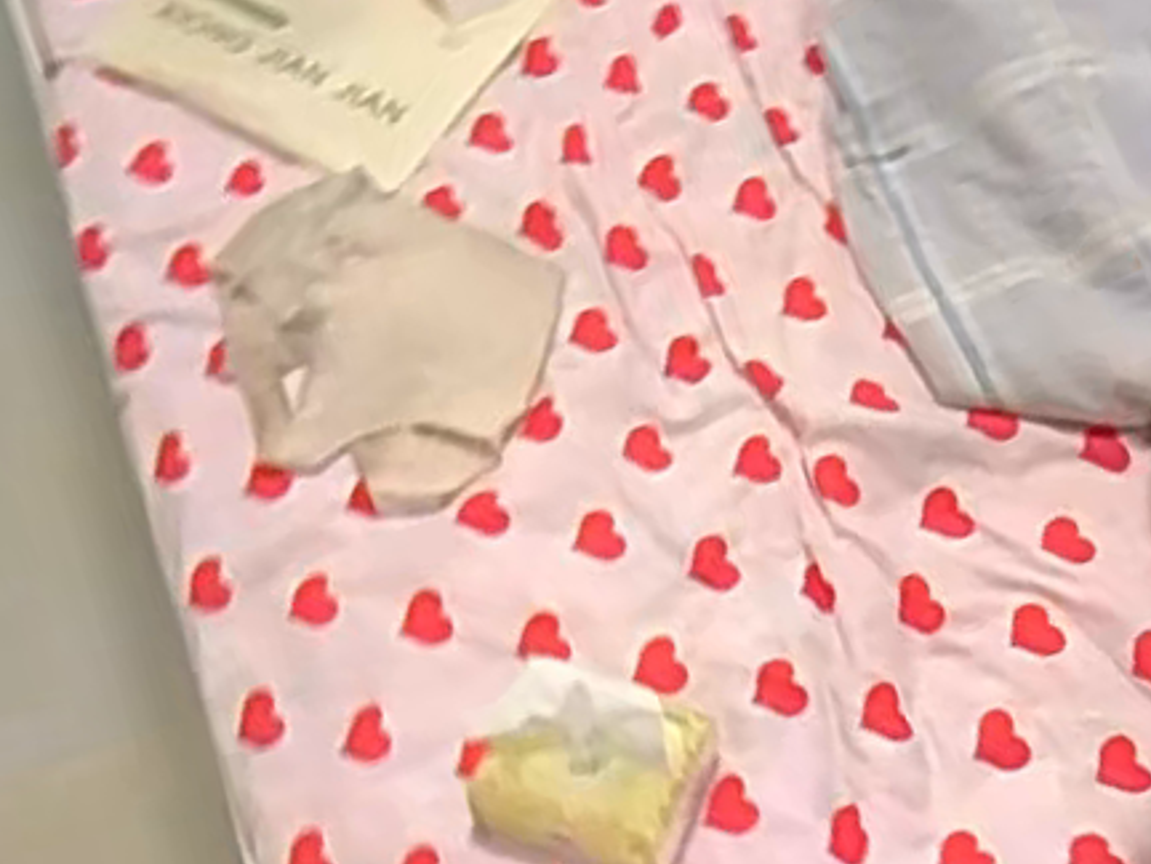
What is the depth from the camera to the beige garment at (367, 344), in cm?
110.7
